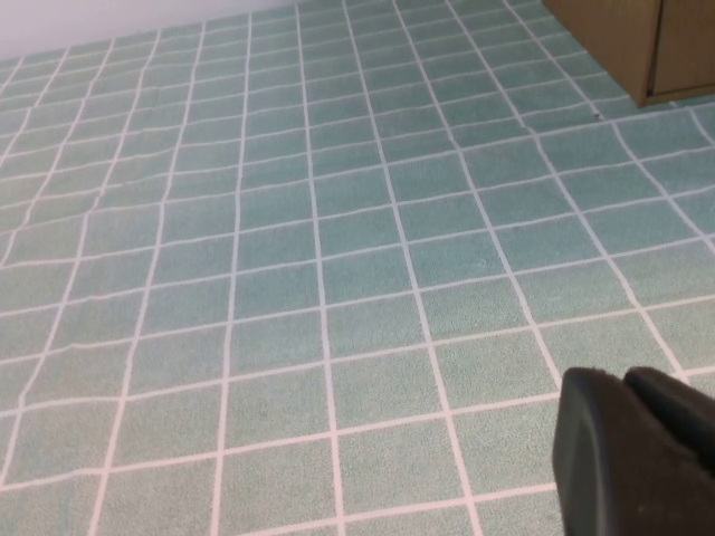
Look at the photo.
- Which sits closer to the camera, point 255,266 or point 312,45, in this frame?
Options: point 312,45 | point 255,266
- point 255,266
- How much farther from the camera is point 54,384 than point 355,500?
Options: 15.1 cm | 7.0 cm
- 7.0 cm
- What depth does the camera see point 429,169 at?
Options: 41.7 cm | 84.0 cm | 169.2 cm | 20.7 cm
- 41.7 cm
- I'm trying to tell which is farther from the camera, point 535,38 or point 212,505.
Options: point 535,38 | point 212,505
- point 535,38
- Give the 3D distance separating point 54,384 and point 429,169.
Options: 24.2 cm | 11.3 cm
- 24.2 cm
